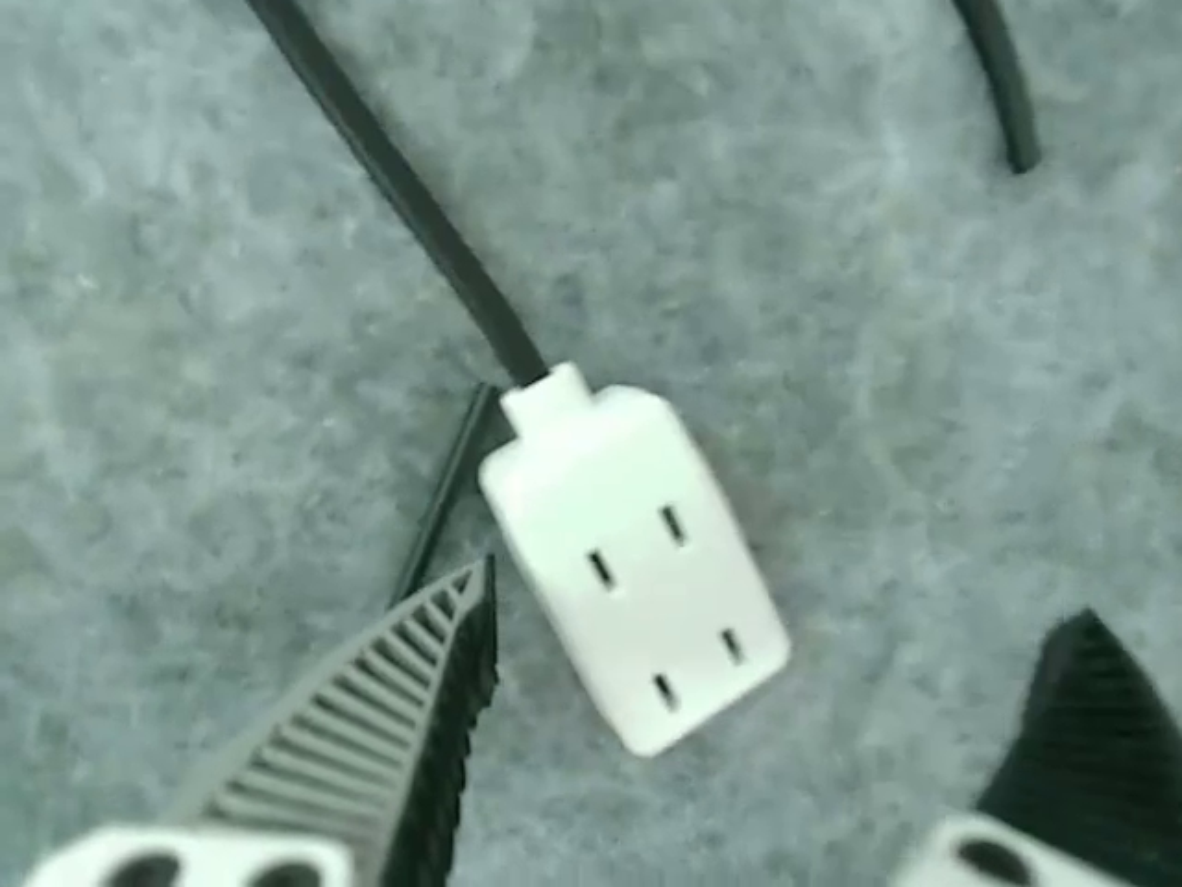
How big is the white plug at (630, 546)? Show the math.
Actual size ~ 5.5 cm
Opposite edges: (539, 382), (721, 710)
Size in pixels = sqrt((721 - 539)**2 + (710 - 382)**2) = 375 px
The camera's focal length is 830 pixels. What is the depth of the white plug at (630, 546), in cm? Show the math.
Depth = focal length * actual size / size in pixels = 830 * 5.5 / 375 = 12.2 cm
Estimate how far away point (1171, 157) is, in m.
0.158
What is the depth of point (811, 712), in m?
0.153
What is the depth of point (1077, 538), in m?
0.165
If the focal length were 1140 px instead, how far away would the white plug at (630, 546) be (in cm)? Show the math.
Depth = focal length * actual size / size in pixels = 1140 * 5.5 / 375 = 16.7 cm
